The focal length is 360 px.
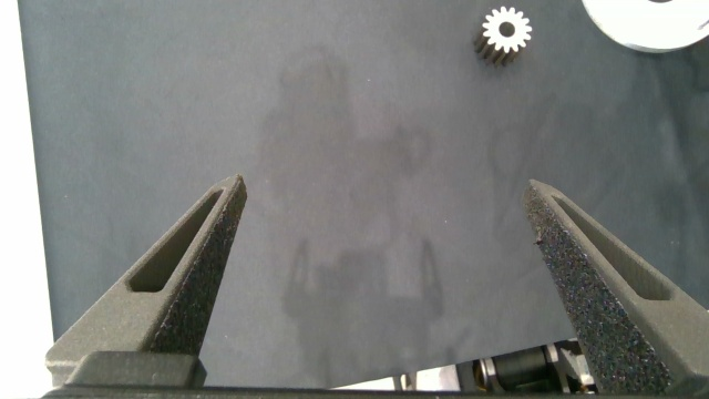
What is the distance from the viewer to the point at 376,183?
32.4 centimetres

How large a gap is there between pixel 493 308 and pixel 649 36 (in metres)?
0.292

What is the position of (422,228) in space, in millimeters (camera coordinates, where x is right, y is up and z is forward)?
(61, -26, 320)

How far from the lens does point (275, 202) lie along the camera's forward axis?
0.321m

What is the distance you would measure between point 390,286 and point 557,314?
0.148m

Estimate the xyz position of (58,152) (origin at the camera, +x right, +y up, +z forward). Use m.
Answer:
(-0.269, 0.042, 0.323)

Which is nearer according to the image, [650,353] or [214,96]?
[650,353]

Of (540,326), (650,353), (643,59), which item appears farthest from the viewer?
(643,59)

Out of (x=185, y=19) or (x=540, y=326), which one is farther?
(x=185, y=19)

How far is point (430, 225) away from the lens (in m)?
0.320

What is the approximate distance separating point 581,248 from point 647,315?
0.022m

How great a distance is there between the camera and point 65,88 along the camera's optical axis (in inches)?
12.96

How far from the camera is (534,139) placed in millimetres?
329

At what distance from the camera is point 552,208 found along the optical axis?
0.106 meters

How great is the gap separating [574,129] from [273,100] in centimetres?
28.0

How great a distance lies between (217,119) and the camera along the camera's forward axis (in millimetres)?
328

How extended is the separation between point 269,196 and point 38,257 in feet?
0.685

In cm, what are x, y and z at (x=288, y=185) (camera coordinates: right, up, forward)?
(-5.9, 1.2, 32.3)

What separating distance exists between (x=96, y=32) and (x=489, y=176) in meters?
0.389

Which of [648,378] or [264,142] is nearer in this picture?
[648,378]

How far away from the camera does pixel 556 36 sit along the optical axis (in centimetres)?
33.9

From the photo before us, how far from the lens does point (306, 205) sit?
321 millimetres

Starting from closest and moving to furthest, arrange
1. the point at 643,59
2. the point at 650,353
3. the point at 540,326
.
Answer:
the point at 650,353
the point at 540,326
the point at 643,59
